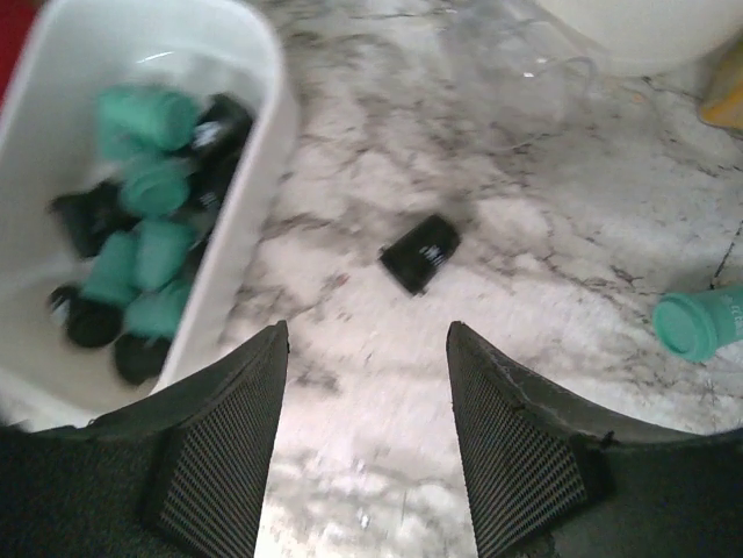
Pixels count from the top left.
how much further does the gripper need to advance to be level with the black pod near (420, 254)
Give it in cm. 9.0 centimetres
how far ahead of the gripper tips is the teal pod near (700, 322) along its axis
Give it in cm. 4.3 centimetres
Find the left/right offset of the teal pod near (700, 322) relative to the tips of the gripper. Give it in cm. right by 16.3 centimetres
